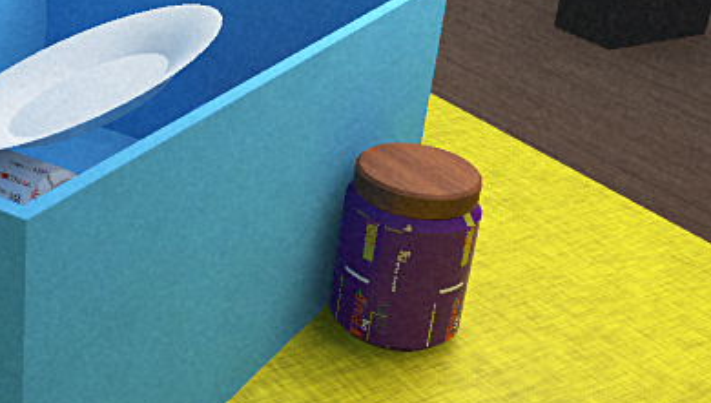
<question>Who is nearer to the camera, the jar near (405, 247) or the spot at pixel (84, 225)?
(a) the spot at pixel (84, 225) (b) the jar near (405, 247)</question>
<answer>a</answer>
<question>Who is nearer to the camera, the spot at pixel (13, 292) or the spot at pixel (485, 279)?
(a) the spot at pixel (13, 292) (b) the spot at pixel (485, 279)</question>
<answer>a</answer>
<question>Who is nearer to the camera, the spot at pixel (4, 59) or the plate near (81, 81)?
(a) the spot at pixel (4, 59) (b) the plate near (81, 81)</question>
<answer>b</answer>
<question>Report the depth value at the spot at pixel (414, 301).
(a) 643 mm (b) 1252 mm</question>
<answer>a</answer>
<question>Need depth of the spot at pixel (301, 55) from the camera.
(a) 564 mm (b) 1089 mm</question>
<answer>a</answer>
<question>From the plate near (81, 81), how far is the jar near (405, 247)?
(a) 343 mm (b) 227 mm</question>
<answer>b</answer>
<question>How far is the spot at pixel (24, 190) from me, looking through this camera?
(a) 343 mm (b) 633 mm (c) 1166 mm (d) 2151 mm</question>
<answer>b</answer>
